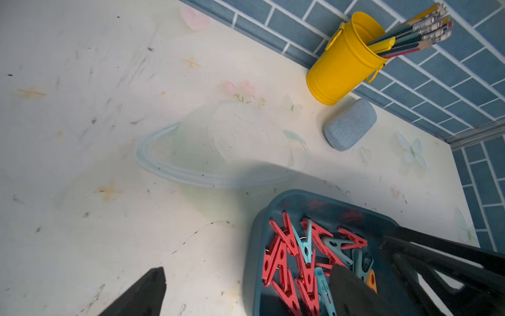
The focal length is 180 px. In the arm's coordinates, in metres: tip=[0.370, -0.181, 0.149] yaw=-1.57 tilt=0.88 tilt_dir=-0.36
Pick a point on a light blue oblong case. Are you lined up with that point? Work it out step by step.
Light blue oblong case: at (351, 124)
Going straight down, the gripper lands at: (202, 249)
Gap right in the picture ≈ 0.257 m
Gap up in the picture ≈ 0.200 m
Picture right, in the arm's axes = (cos(yaw), sin(yaw)) = (cos(-1.57), sin(-1.57)) = (0.001, -1.000)
Picture up, in the arm's axes = (-sin(yaw), cos(yaw)) = (1.000, 0.001)
Move = gap right × picture right + gap up × picture up = 0.257 × (0.001, -1.000) + 0.200 × (1.000, 0.001) = (0.200, -0.257) m
Goal = tip + move = (0.370, -0.181) + (0.200, -0.257) = (0.570, -0.438) m
Length of the move = √(0.200² + (-0.257)²) = 0.326 m
Lined up (within 0.02 m)? 0.326 ≥ 0.02, so no
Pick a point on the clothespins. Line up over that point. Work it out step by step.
Clothespins: at (290, 244)
Going straight down, the gripper lands at: (202, 249)
Gap right in the picture ≈ 0.118 m
Gap up in the picture ≈ 0.003 m
Picture right, in the arm's axes = (cos(yaw), sin(yaw)) = (cos(-1.57), sin(-1.57)) = (0.001, -1.000)
Picture up, in the arm's axes = (-sin(yaw), cos(yaw)) = (1.000, 0.001)
Move = gap right × picture right + gap up × picture up = 0.118 × (0.001, -1.000) + 0.003 × (1.000, 0.001) = (0.003, -0.118) m
Goal = tip + move = (0.370, -0.181) + (0.003, -0.118) = (0.373, -0.299) m
Length of the move = √(0.003² + (-0.118)²) = 0.118 m
Lined up already (within 0.02 m)? 0.118 ≥ 0.02, so no
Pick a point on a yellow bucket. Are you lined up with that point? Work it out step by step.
Yellow bucket: at (341, 68)
Going straight down, the gripper lands at: (202, 249)
Gap right in the picture ≈ 0.206 m
Gap up in the picture ≈ 0.274 m
Picture right, in the arm's axes = (cos(yaw), sin(yaw)) = (cos(-1.57), sin(-1.57)) = (0.001, -1.000)
Picture up, in the arm's axes = (-sin(yaw), cos(yaw)) = (1.000, 0.001)
Move = gap right × picture right + gap up × picture up = 0.206 × (0.001, -1.000) + 0.274 × (1.000, 0.001) = (0.274, -0.206) m
Goal = tip + move = (0.370, -0.181) + (0.274, -0.206) = (0.644, -0.387) m
Length of the move = √(0.274² + (-0.206)²) = 0.343 m
Lined up (within 0.02 m)? 0.343 ≥ 0.02, so no
